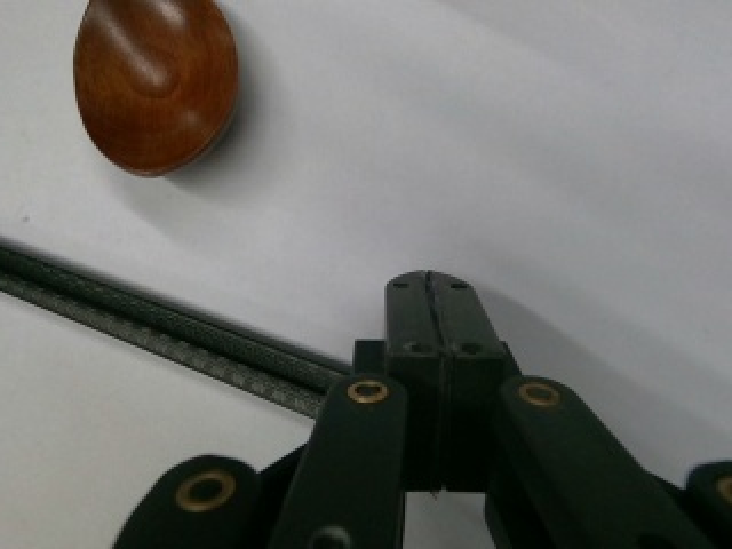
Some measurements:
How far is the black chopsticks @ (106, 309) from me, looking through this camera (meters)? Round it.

0.12 m.

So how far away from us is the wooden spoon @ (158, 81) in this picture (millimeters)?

130 mm.

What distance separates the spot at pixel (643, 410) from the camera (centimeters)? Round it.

10 cm.

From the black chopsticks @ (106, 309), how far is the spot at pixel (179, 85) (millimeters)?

60 mm.

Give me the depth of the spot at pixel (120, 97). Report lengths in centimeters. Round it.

13 cm.

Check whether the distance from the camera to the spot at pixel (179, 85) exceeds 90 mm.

Yes.

